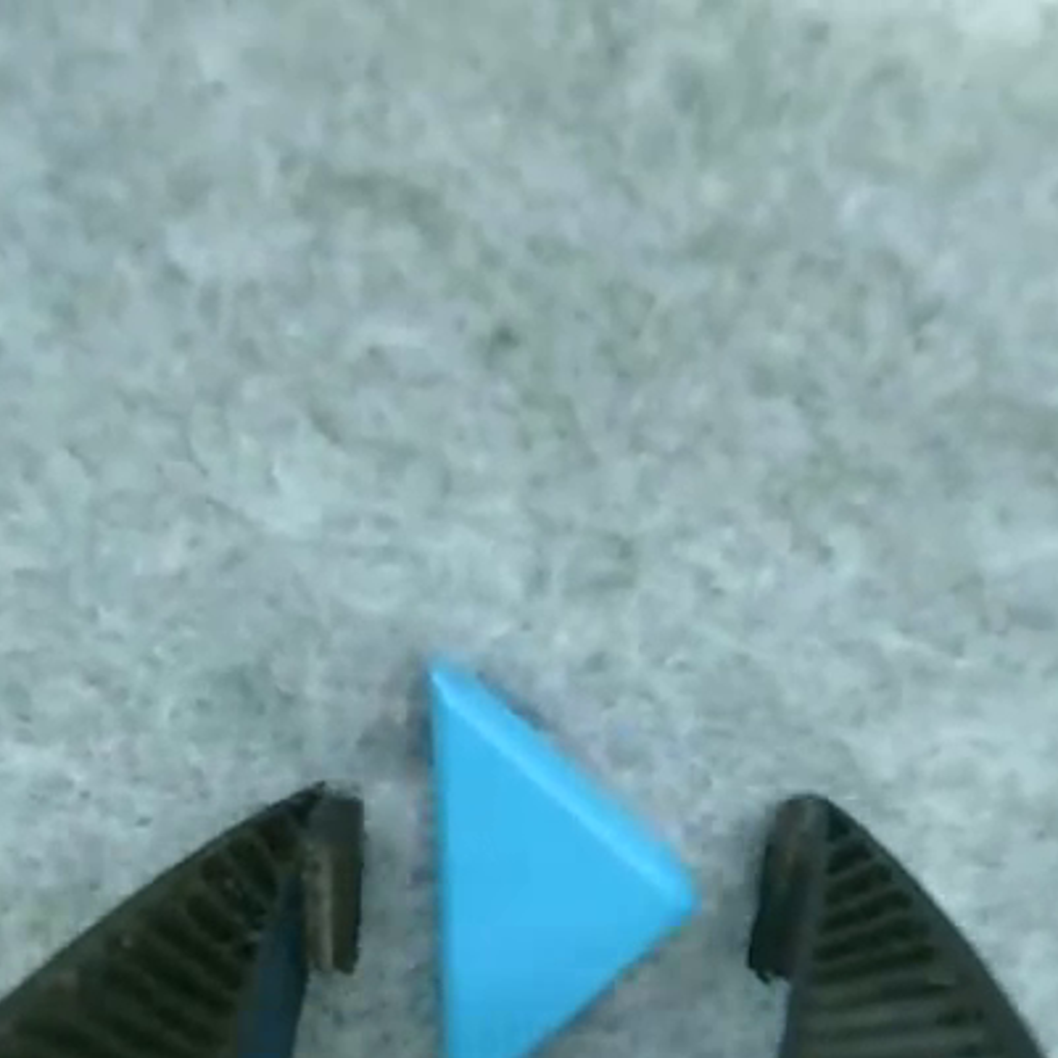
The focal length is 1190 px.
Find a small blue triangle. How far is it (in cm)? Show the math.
Pixel: (560, 890)
Endpoints: (443, 889), (688, 880)
Size in the image = √((688 − 443)² + (889 − 880)²) = 245 px
Actual size ≈ 2.3 cm
Distance from the camera = focal length × actual size ÷ size in the image = 1190 × 2.3 ÷ 245 = 11.2 cm
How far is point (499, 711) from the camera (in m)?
0.110
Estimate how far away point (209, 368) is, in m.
0.107
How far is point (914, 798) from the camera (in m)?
0.118
